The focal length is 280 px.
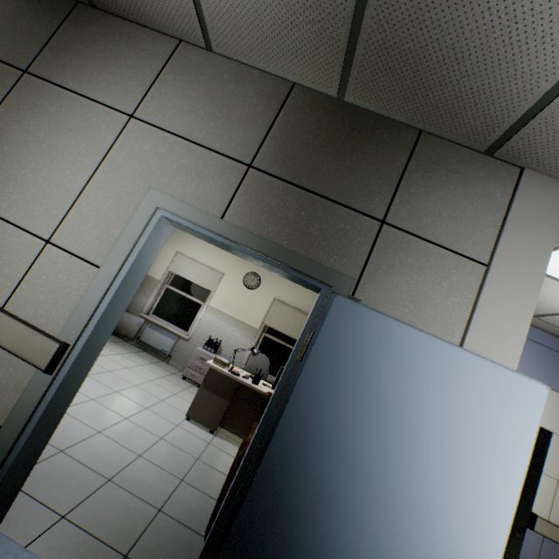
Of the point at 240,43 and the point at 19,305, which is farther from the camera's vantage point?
the point at 240,43

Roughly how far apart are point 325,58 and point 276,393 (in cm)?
196

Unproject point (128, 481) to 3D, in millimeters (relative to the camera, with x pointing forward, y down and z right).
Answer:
(2453, 1775, -1322)

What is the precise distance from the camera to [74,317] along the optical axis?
162 cm

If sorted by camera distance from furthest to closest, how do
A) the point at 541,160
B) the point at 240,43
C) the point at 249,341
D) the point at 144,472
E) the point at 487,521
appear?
the point at 249,341 > the point at 144,472 > the point at 240,43 > the point at 541,160 > the point at 487,521

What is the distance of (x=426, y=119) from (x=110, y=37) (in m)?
2.33

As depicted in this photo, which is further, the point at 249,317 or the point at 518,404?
the point at 249,317

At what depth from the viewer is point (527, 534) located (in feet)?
10.8

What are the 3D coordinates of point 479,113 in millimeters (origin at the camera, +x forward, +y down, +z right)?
(1558, -922, 1117)

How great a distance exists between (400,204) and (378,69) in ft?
2.51

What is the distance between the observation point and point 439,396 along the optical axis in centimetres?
136

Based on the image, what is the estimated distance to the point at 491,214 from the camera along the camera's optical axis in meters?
1.71

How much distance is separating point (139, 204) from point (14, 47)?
170cm

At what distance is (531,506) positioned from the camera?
333 cm

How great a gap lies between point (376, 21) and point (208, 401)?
14.5ft

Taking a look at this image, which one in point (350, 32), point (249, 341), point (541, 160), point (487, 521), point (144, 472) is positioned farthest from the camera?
point (249, 341)

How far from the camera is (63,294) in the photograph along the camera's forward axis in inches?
66.2

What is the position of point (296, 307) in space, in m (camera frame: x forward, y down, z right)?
(6.60, 0.67, 0.40)

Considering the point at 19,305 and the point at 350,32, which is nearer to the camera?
the point at 350,32

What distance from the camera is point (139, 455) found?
2.86 m

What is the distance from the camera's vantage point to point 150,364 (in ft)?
19.0

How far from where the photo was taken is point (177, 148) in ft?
6.12

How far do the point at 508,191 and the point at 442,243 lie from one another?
55cm
